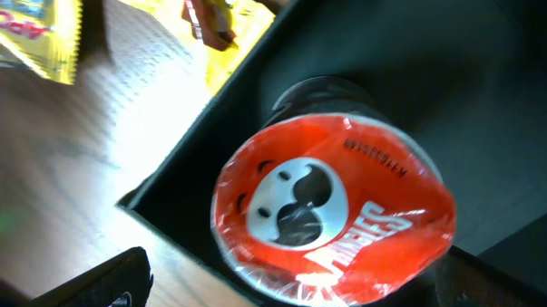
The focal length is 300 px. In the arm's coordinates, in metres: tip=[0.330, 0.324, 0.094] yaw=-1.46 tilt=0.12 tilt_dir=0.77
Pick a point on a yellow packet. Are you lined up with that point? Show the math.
Yellow packet: pixel (39, 22)
Spot straight below the gripper: (286, 269)
Offset right in the picture ≈ -0.139 m
Offset up in the picture ≈ 0.083 m
Picture right, in the arm's axes = (cos(yaw), sin(yaw)) = (cos(-1.46), sin(-1.46)) = (0.111, -0.994)
Picture up, in the arm's axes = (-sin(yaw), cos(yaw)) = (0.994, 0.111)
Move = offset right × picture right + offset up × picture up = -0.139 × (0.111, -0.994) + 0.083 × (0.994, 0.111) = (0.067, 0.147) m
Goal = tip + move = (0.330, 0.324) + (0.067, 0.147) = (0.397, 0.471) m
Length of the move = √(0.067² + 0.147²) = 0.162 m
Lined up (within 0.02 m)? 0.162 ≥ 0.02, so no
